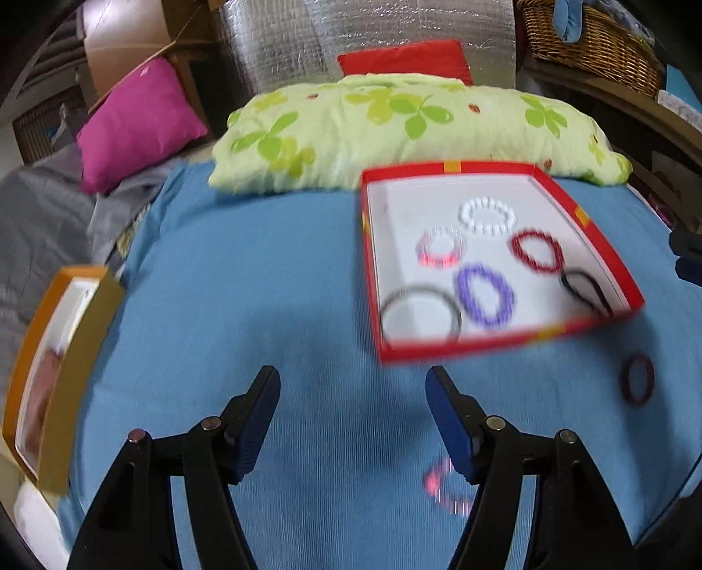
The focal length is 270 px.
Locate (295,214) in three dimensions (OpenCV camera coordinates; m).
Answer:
(-0.074, -0.117, 0.346)

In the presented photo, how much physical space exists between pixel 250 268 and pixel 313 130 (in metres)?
0.213

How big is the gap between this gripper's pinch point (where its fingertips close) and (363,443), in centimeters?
6.7

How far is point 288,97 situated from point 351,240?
0.315m

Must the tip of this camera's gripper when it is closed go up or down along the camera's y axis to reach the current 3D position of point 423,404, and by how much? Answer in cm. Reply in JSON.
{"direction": "down", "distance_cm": 3.6}

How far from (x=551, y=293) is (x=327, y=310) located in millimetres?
208

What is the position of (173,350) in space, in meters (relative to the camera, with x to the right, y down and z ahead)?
(-0.185, 0.052, 0.234)

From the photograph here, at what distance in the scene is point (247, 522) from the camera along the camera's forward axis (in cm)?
13.2

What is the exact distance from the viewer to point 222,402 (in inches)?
7.60

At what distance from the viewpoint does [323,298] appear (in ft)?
0.800

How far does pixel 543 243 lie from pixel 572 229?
2.82 inches

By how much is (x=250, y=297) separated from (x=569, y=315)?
12.04 inches

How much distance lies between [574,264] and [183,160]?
2.528 feet

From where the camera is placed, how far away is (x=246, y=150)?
331mm

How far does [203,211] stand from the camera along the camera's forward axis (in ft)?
1.367

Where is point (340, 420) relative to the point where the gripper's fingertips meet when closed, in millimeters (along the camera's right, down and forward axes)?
(-7, 47, 42)

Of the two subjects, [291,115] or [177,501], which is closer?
[177,501]

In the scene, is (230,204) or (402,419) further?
(230,204)

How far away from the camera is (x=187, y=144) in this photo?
0.536 metres

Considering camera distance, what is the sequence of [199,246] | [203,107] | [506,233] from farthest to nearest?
[203,107]
[199,246]
[506,233]

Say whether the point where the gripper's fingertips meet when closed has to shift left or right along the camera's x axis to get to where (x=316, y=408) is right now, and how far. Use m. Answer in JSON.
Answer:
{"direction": "left", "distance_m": 0.024}

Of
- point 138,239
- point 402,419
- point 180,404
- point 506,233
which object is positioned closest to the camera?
point 402,419

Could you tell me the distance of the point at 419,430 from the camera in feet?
0.522

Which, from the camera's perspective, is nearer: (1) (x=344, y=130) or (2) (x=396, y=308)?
(2) (x=396, y=308)

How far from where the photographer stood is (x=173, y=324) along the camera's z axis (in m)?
0.258

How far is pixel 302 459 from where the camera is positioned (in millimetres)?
159

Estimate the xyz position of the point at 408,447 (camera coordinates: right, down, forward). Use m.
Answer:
(0.037, 0.095, 0.154)
